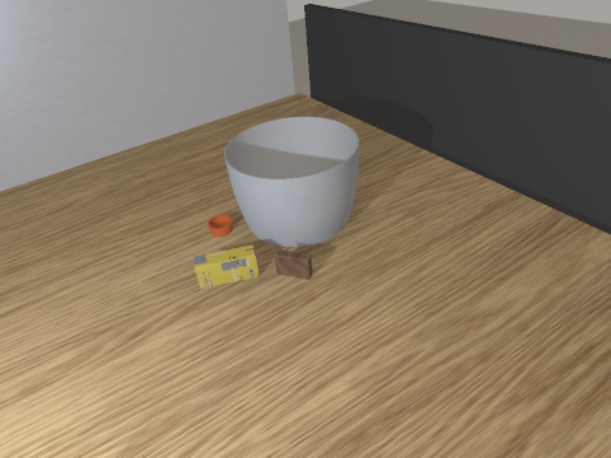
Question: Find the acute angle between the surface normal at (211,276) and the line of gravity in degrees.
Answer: Roughly 90 degrees.

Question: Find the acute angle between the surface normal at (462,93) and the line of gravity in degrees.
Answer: Roughly 90 degrees.

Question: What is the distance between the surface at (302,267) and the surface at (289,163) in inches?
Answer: Roughly 10.6 inches.

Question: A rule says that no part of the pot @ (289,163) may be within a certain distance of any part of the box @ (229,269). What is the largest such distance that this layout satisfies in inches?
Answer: Roughly 1.7 inches.

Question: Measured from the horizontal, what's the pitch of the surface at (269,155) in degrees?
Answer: Roughly 84 degrees.

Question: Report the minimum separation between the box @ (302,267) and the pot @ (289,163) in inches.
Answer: Roughly 1.7 inches.

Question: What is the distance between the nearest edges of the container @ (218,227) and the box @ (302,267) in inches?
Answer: Roughly 5.2 inches.

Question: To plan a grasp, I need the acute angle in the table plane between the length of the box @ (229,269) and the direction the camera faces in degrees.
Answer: Roughly 81 degrees.

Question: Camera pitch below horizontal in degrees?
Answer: Roughly 37 degrees.

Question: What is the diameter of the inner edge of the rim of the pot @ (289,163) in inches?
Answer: Roughly 8.4 inches.

